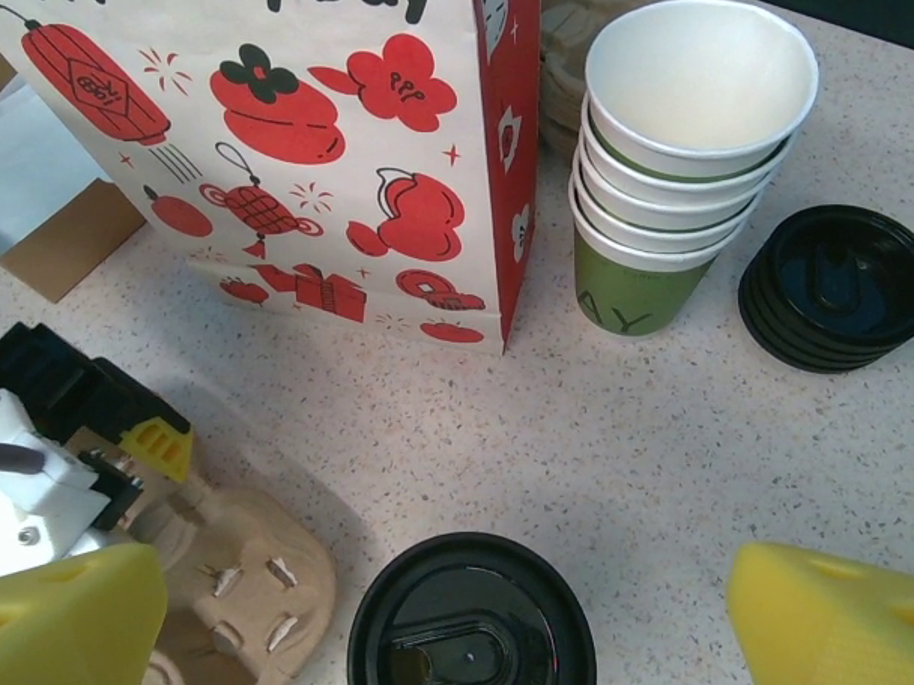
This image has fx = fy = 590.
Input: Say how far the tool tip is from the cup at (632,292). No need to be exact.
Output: 25 cm
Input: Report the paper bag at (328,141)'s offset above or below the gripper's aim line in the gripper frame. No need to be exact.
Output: 4 cm up
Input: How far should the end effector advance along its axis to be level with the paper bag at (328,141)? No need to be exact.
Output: 19 cm
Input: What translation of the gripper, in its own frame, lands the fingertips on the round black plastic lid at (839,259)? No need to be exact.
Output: 23 cm to the right, then 3 cm down, then 26 cm forward
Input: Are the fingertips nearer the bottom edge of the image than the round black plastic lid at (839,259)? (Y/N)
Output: Y
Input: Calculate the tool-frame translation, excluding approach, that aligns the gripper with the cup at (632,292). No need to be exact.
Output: 10 cm to the right, then 4 cm down
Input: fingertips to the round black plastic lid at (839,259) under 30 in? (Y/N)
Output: Y
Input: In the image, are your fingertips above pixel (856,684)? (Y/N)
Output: Y
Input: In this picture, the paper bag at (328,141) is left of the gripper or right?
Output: Left
